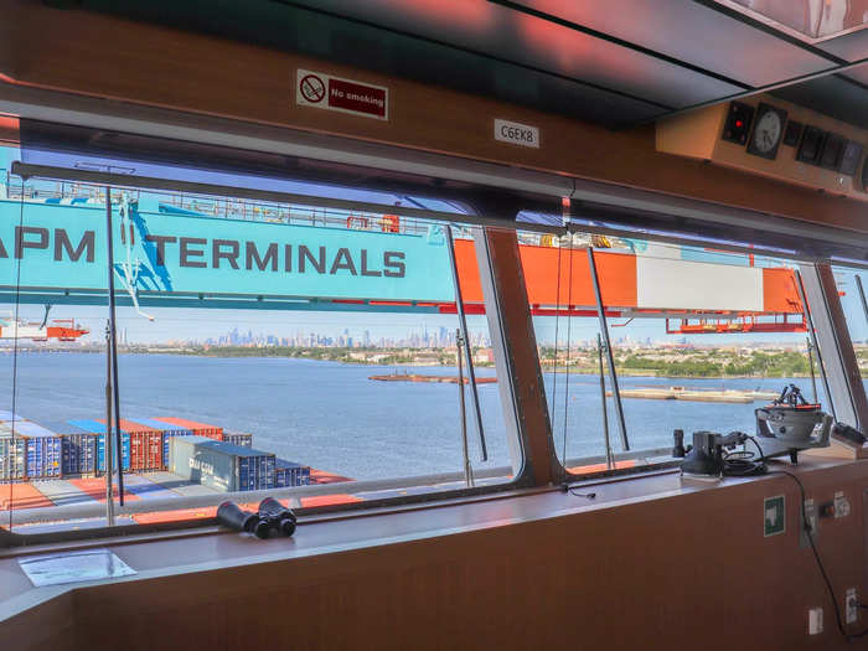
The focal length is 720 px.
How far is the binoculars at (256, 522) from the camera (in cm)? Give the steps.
Endpoints: (217, 521), (295, 516)
True size ≈ 25.4 cm
Size in pixels = sqrt((295 - 217)^2 + (521 - 516)^2) = 78 px
Depth = focal length * true size / size in pixels = 720 * 25.4 / 78 = 234.5 cm
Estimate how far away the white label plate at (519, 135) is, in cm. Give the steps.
Endpoints: (493, 128), (539, 139)
True size ≈ 19.2 cm
Size in pixels = sqrt((539 - 493)^2 + (139 - 128)^2) = 47 px
Depth = focal length * true size / size in pixels = 720 * 19.2 / 47 = 294.1 cm
